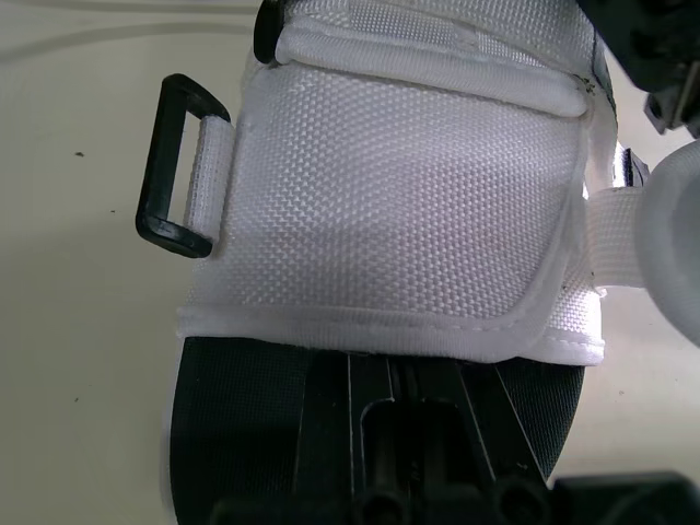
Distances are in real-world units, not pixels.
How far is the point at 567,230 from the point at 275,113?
65 millimetres

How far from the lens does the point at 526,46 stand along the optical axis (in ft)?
0.291

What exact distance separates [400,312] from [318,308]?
1.4 centimetres

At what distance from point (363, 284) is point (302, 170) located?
0.96 inches

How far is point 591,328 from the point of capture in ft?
0.287

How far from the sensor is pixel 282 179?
8.0 cm

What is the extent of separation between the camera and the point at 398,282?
2.84 inches

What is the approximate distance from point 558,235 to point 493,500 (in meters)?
0.054

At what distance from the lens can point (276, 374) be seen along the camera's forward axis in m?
0.089

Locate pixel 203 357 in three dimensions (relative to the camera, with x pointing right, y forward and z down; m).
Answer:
(-0.032, 0.092, 0.020)

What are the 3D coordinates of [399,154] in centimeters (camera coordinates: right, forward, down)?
(0.8, 7.6, -2.0)

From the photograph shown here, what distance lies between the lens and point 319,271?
0.074 m

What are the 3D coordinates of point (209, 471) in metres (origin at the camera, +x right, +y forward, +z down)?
(-0.031, 0.091, 0.045)

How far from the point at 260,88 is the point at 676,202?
0.085m

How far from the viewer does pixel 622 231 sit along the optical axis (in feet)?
0.278

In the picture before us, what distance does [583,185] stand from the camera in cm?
9.1

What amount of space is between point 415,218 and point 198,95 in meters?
0.051

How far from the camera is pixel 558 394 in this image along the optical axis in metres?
0.092
